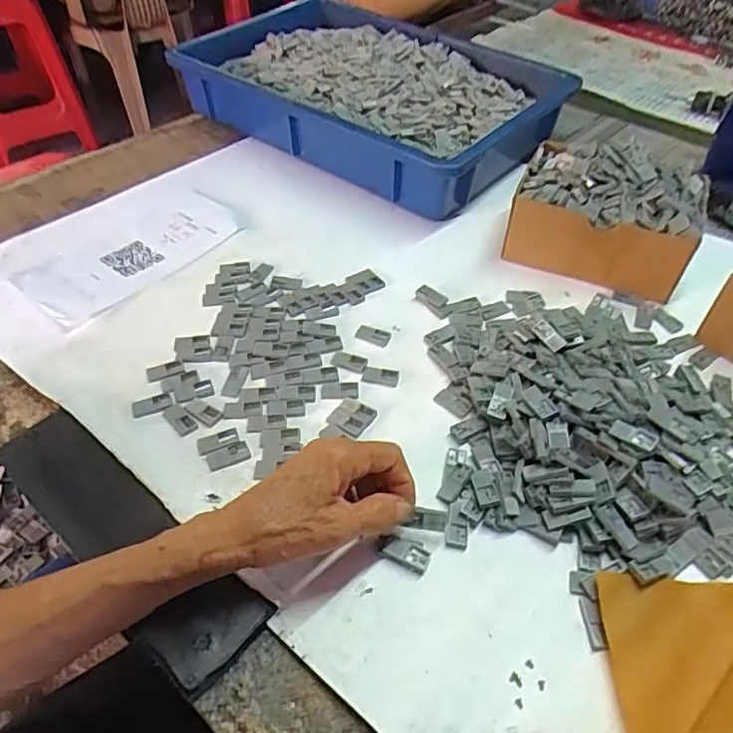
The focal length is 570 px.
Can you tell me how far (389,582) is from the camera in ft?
1.104

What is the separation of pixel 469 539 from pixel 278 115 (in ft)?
2.001

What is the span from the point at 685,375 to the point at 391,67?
1.539ft

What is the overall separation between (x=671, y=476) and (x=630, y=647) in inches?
4.24

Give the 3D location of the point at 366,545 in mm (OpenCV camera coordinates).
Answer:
(0, 110, 352)

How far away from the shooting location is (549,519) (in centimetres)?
36.2

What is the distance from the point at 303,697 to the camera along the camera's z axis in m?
0.300

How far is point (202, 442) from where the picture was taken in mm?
406

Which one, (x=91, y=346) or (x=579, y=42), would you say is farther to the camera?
(x=579, y=42)

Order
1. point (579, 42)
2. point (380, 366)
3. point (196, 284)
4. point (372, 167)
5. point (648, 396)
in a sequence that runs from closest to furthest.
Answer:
point (648, 396) → point (380, 366) → point (196, 284) → point (372, 167) → point (579, 42)

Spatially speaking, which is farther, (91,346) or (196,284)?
(196,284)

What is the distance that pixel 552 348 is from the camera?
45.6cm

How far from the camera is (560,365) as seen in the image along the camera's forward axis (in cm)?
42.5

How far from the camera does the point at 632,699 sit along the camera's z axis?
30.0 centimetres

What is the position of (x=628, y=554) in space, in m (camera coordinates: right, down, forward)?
(0.156, 0.111, 0.341)

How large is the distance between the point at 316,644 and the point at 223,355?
0.237 metres

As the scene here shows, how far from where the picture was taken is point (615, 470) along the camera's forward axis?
36.8 centimetres

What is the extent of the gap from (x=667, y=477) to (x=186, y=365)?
0.352 metres

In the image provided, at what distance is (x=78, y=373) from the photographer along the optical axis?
45.4 centimetres

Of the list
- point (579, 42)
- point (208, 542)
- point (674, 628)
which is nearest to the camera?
point (208, 542)

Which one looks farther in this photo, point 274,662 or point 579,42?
point 579,42

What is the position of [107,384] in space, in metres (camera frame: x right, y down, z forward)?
(-0.200, 0.014, 0.443)

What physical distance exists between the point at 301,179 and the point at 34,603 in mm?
503
